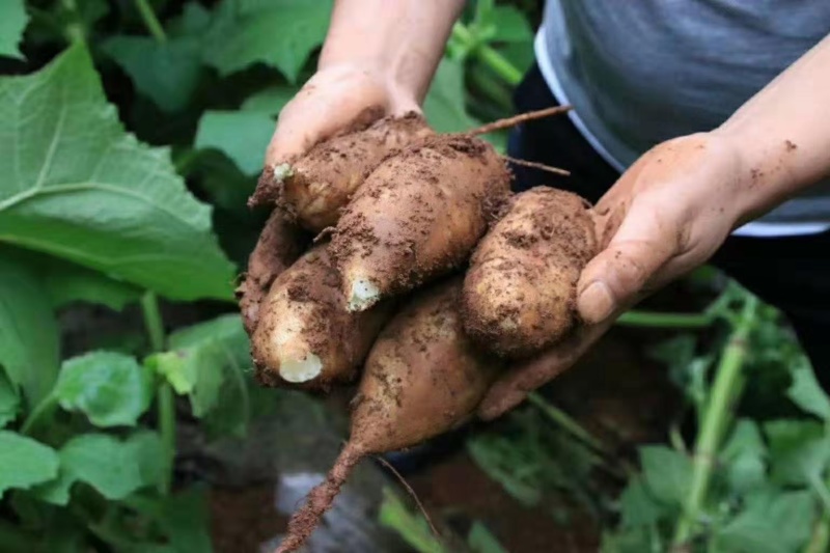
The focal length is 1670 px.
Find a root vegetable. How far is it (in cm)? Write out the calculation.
Location: (406, 392)
Edge pixels: (285, 552), (460, 280)
Apparent size = √((460 - 285)² + (552 - 280)²) = 323 px
Real size ≈ 17.7 cm
Distance from the camera = focal length × real size / apparent size = 1670 × 17.7 / 323 = 91.5 cm
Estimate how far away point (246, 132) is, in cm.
123.2
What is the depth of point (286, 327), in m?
0.888
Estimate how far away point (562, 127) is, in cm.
116.9
